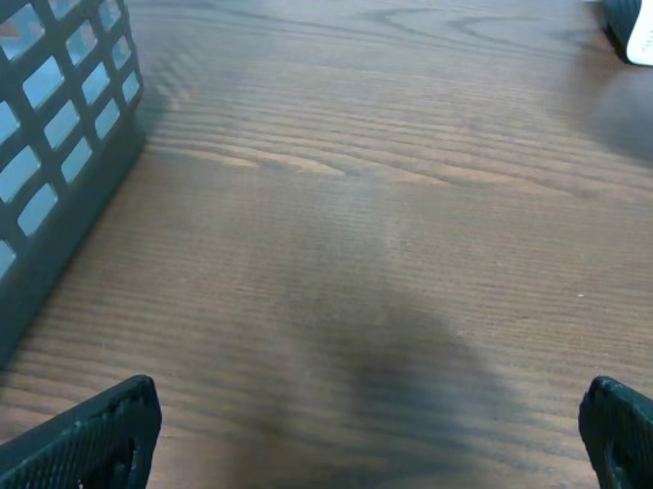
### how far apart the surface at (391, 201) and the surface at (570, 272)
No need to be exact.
~12 cm

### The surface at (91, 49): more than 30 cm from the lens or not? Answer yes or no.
No.

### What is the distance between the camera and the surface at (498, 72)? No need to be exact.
I'd say 40 cm.

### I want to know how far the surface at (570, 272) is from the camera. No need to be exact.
The camera is 25 cm from the surface at (570, 272).

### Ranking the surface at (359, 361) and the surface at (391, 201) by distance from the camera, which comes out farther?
The farther one is the surface at (391, 201).

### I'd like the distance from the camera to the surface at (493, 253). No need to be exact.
26 cm, roughly.

